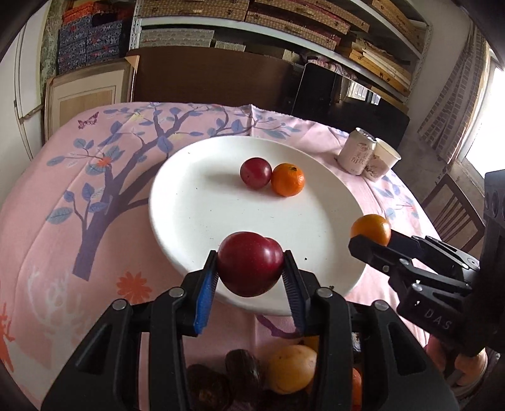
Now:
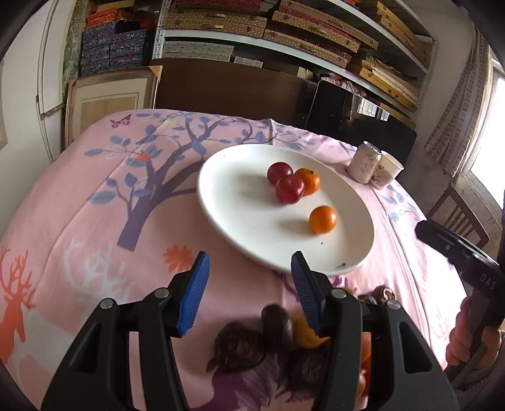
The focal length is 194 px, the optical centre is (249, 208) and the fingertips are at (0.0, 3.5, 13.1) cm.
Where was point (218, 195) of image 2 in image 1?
[178, 204]
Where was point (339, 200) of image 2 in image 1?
[327, 201]
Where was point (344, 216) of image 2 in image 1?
[334, 223]
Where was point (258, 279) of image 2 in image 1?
[225, 313]
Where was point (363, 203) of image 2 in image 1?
[357, 204]
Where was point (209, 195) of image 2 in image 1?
[164, 206]
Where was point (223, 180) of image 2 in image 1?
[187, 184]
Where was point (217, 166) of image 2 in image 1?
[179, 167]
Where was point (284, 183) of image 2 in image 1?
[260, 184]
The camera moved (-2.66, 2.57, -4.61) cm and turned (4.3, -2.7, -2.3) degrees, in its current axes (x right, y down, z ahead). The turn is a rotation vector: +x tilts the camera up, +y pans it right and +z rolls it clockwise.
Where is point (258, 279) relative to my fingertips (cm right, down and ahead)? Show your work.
Same point in image 1: (225, 313)
Lens distortion: too large to triangulate
Depth ≈ 18.7 cm
Right of the camera ≈ 1.0 cm
Down from the camera ≈ 7.1 cm
From the fingertips = (right, down, depth) - fingertips = (1.0, 7.1, 18.7) - (0.0, 3.5, 13.1) = (1.0, 3.6, 5.6) cm
Between the fingers? no
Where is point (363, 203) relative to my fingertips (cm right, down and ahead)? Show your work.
Same point in image 1: (357, 204)
Lens distortion: large, but it mostly cancels out here
With the camera's turn undone = (357, 204) rotated by (-4.3, 2.7, 2.3) degrees = (369, 223)
Shift in y = 223 - 203 = 20 px
Pixels from centre = 223 - 208 = 15 px
Depth = (focal length × move down - pixels from centre × move ahead) / shift = (194 × 2.57 - 15 × (-4.61)) / 20 = (498.58 - (-69.15)) / 20 = 567.73 / 20 = 28.4 cm
Right of the camera ≈ 19.1 cm
Down from the camera ≈ -0.9 cm
From the fingertips = (right, down, depth) - fingertips = (19.1, -0.9, 28.4) - (0.0, 3.5, 13.1) = (19.1, -4.4, 15.3) cm
Between the fingers? no
